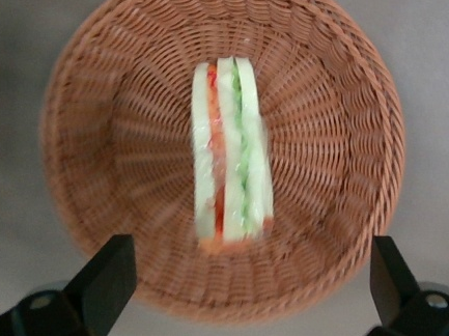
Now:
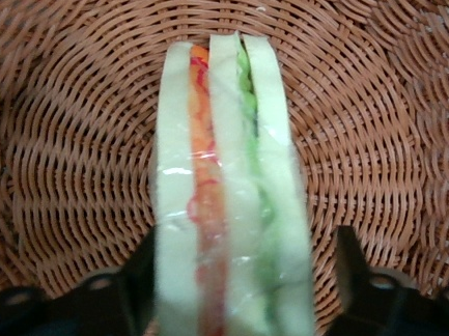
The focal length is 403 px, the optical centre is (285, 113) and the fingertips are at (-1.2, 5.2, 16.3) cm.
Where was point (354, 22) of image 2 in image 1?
[300, 44]
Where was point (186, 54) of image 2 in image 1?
[205, 70]
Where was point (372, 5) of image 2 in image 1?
[308, 35]
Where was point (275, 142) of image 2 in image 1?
[250, 113]
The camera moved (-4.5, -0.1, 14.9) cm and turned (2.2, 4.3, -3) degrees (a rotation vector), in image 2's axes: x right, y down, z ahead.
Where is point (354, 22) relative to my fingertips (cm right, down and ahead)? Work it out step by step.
In image 1: (300, 44)
Lens distortion: small
With the camera's turn undone = (300, 44) rotated by (-2.2, -4.3, 3) degrees = (273, 60)
Disparity in x = 273 - 354 = -81 px
Pixels from centre = 273 - 285 = -12 px
Depth = (focal length * move right - pixels from centre * move ahead) / disparity = (403 * (-4.5) - (-12) * 14.9) / (-81) = (-1813.5 - (-178.8)) / (-81) = -1634.7 / (-81) = 20.2 cm
Right of the camera = (x - centre x) * depth / focal length = (354 - 285) * 20.2 / 403 = 3.5 cm
Down from the camera = (y - centre y) * depth / focal length = (22 - 113) * 20.2 / 403 = -4.6 cm
From the fingertips = (right, down, depth) - fingertips = (3.5, -4.6, 20.2) - (-1.2, 5.2, 16.3) = (4.7, -9.8, 3.9) cm
Would closing now pinch that exact spot? no
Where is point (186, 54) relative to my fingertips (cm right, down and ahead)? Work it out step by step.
In image 1: (205, 70)
Lens distortion: small
With the camera's turn undone = (205, 70) rotated by (-2.2, -4.3, 3) degrees = (175, 80)
Disparity in y = 80 - 54 = 26 px
Pixels from centre = 80 - 113 = -33 px
Depth = (focal length * move down - pixels from centre * move ahead) / disparity = (403 * (-0.1) - (-33) * 14.9) / 26 = (-40.3 - (-491.7)) / 26 = 451.4 / 26 = 17.4 cm
Right of the camera = (x - centre x) * depth / focal length = (186 - 285) * 17.4 / 403 = -4.3 cm
Down from the camera = (y - centre y) * depth / focal length = (54 - 113) * 17.4 / 403 = -2.5 cm
From the fingertips = (right, down, depth) - fingertips = (-4.3, -2.5, 17.4) - (-1.2, 5.2, 16.3) = (-3.1, -7.7, 1.1) cm
Would closing now pinch that exact spot? no
